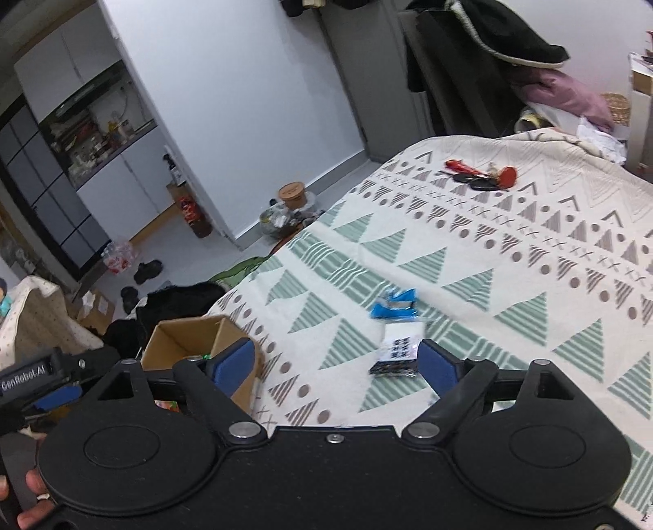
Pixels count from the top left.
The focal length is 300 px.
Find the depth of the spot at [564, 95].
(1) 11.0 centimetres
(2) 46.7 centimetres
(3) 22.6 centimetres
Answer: (2)
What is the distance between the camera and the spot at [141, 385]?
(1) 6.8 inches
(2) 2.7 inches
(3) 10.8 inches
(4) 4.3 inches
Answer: (2)
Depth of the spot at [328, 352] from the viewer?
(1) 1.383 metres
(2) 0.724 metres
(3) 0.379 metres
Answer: (3)
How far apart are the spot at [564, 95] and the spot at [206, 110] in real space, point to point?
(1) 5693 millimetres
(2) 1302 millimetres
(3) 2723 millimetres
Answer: (2)
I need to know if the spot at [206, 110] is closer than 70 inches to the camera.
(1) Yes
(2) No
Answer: (1)
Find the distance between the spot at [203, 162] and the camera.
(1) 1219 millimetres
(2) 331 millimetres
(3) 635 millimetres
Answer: (1)
